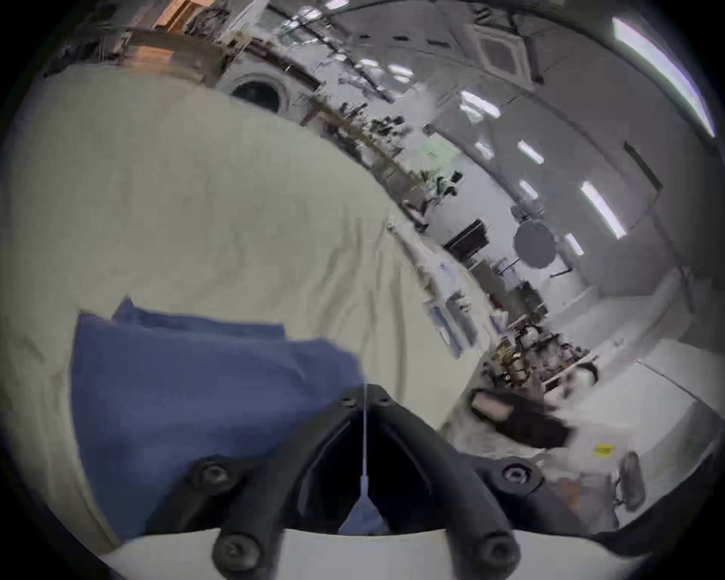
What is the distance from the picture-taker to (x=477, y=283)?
127.63 inches

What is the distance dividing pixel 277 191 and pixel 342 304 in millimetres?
220

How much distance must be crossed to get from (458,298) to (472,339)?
0.146m

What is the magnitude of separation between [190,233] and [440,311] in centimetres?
52.9

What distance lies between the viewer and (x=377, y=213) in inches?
25.36

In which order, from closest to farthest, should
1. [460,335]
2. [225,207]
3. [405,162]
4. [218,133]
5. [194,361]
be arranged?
1. [194,361]
2. [225,207]
3. [218,133]
4. [460,335]
5. [405,162]

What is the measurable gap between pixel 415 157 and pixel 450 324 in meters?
5.564

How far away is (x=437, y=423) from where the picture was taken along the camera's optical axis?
276mm

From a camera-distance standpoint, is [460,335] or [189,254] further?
[460,335]

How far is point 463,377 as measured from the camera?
41.6 cm

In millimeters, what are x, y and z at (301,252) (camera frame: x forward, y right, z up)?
(275, -81, 50)

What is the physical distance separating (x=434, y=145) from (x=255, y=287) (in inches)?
233.15

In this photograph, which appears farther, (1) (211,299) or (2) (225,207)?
(2) (225,207)

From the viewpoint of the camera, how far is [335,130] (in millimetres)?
5221

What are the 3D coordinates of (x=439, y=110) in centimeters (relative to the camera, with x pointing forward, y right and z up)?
(503.9, 247.5, 579.9)

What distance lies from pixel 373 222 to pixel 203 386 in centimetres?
54.0

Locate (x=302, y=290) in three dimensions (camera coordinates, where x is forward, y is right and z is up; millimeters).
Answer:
(238, -68, 0)

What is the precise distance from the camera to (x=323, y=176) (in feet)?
1.714

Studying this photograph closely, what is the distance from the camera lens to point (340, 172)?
26.31 inches

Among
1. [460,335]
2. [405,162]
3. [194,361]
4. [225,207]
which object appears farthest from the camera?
[405,162]

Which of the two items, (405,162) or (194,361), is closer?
(194,361)

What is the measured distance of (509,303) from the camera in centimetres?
283.6

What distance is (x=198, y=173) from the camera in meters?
0.201
